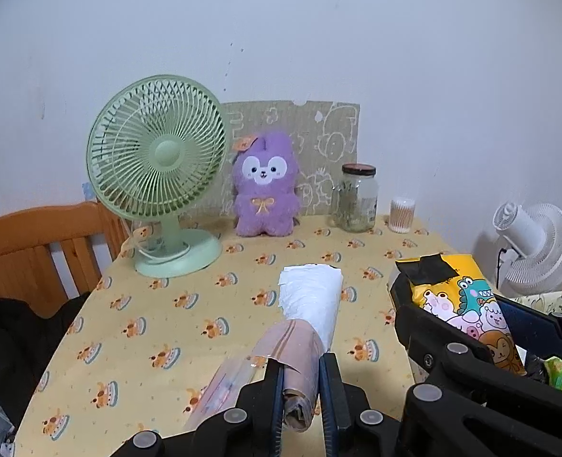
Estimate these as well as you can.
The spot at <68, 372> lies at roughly 26.3 centimetres from the camera.
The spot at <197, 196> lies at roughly 45.3 centimetres from the camera.
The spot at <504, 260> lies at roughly 63.9 centimetres from the camera.
